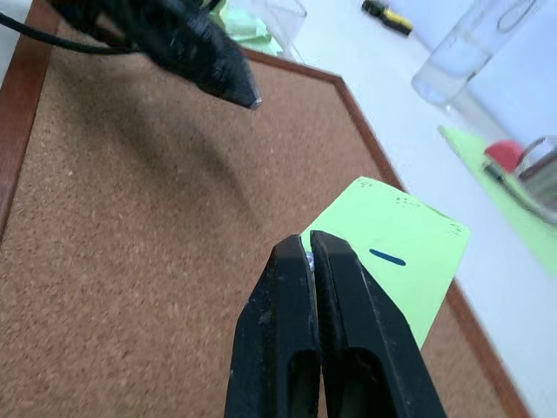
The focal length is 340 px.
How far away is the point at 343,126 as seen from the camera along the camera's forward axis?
0.331 meters

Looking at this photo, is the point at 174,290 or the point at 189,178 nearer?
the point at 174,290

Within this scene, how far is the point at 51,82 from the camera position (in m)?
0.204

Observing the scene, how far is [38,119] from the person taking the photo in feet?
0.604

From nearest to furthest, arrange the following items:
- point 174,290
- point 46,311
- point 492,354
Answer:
point 46,311 < point 174,290 < point 492,354

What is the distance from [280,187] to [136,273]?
0.371 feet

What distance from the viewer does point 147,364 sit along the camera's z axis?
0.137m

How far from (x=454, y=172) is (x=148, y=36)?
369 mm

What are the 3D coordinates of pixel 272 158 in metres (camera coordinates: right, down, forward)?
(0.000, -0.038, 0.251)

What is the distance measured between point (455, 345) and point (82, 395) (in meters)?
0.215

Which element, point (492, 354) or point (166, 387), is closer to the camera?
point (166, 387)

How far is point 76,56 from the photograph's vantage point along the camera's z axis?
8.93 inches

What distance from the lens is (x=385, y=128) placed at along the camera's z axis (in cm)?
38.2

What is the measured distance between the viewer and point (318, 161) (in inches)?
10.85

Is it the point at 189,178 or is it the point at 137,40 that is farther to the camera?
the point at 189,178

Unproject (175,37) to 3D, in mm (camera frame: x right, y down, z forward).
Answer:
(-40, -71, 140)

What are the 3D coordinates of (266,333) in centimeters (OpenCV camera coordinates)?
(-0.1, 2.3, 6.4)

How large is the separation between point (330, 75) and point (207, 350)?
0.317m

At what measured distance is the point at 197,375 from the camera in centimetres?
14.3

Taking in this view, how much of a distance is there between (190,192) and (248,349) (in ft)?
0.485

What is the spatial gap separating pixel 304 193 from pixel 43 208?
155 mm

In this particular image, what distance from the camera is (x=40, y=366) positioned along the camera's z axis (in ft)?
0.399

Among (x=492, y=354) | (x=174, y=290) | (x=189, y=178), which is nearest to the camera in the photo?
(x=174, y=290)
